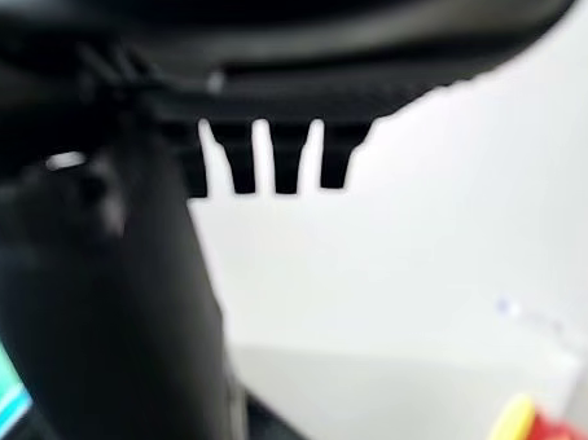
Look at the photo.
> Judge whether pixel (365, 87) lies more than 0.1 m away from the camera. True or false?
false
> Judge whether pixel (198, 370) lies more than 0.2 m away from the camera. True or false?
false
> Judge whether pixel (73, 175) lies more than 0.1 m away from the camera. True or false?
false
> Judge whether pixel (306, 106) lies more than 0.04 m away from the camera. True or false?
true
> Judge whether pixel (220, 99) lies more than 0.031 m away from the camera. True or false?
true
